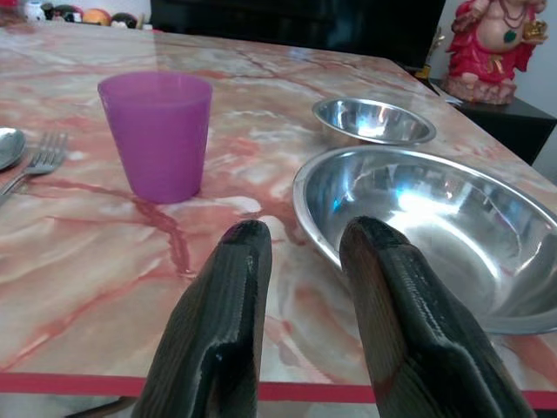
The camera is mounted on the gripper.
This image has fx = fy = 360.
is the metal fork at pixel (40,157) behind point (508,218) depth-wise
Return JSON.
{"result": true}
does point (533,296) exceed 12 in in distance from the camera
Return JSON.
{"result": false}
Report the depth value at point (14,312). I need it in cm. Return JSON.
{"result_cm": 18.2}
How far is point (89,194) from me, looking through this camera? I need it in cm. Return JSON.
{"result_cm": 27.0}
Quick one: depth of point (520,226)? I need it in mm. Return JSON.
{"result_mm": 232}
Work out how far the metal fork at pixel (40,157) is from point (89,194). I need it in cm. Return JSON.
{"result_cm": 7.5}
